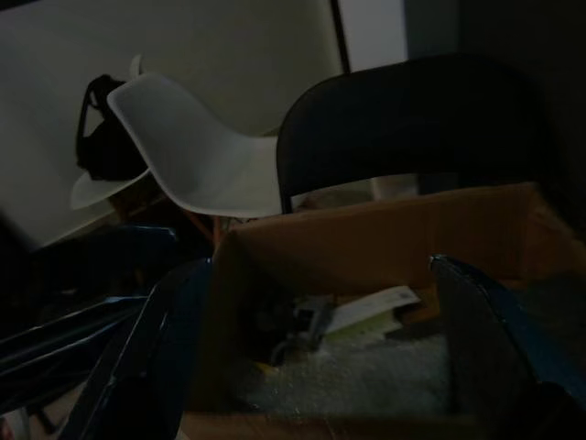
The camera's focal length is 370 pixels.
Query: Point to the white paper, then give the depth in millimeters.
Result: (365,307), 532 millimeters
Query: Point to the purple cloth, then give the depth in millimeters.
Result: No purple cloth in view
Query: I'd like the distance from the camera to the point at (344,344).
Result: Approx. 493 millimeters
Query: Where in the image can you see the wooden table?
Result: Wooden table not visible
